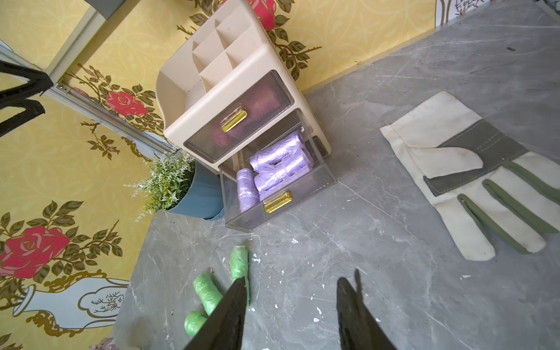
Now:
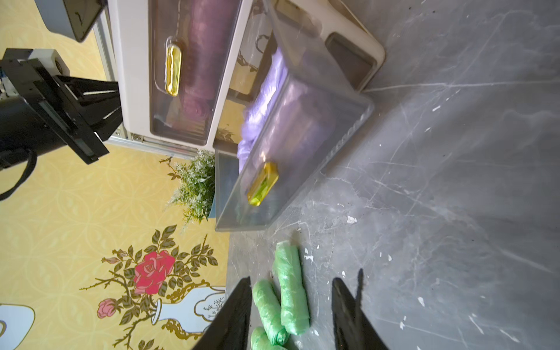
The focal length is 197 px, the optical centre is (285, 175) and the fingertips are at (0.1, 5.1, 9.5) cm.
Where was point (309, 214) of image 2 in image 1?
[262, 231]
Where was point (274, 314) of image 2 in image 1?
[218, 298]
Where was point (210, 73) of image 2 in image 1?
[248, 127]
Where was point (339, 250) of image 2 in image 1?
[282, 258]
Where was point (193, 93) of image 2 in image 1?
[230, 132]
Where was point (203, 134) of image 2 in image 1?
[213, 154]
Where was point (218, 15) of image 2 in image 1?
[272, 107]
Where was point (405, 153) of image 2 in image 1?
[331, 215]
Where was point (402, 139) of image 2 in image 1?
[332, 207]
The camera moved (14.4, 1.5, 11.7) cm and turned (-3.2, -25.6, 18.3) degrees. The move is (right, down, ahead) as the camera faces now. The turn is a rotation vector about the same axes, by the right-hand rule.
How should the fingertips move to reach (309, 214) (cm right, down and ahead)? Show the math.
Match in image 1: (262, 231)
Lens distortion: small
Corrected for the turn = (262, 231) rotated by (3.2, 25.6, -18.3) degrees = (369, 213)
Shift in x = 369 - 309 = 60 px
Pixels from centre = 369 - 285 = 84 px
Depth = (focal length * move right - pixels from centre * move ahead) / shift = (197 * 14.4 - 84 * 11.7) / 60 = (2836.8 - 982.8) / 60 = 1854 / 60 = 30.9 cm
Right of the camera: about 3.6 cm
Down from the camera: about 5.7 cm
Offset = (right, down, depth) - fingertips = (3.6, 5.7, 30.9) - (0.1, 5.1, 9.5) = (3.5, 0.6, 21.4) cm
Between the fingers? no
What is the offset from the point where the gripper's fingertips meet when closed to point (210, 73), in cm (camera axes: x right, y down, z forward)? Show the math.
Match in image 1: (248, 127)
Lens distortion: small
Corrected for the turn = (248, 127) rotated by (3.2, 25.6, -18.3) degrees = (321, 115)
Shift in x = 321 - 210 = 111 px
Pixels from centre = 321 - 285 = 36 px
Depth = (focal length * move right - pixels from centre * move ahead) / shift = (197 * 14.4 - 36 * 11.7) / 111 = (2836.8 - 421.2) / 111 = 2415.6 / 111 = 21.8 cm
Right of the camera: about -8.4 cm
Down from the camera: about -10.6 cm
Offset = (right, down, depth) - fingertips = (-8.4, -10.6, 21.8) - (0.1, 5.1, 9.5) = (-8.5, -15.7, 12.3) cm
Between the fingers? no
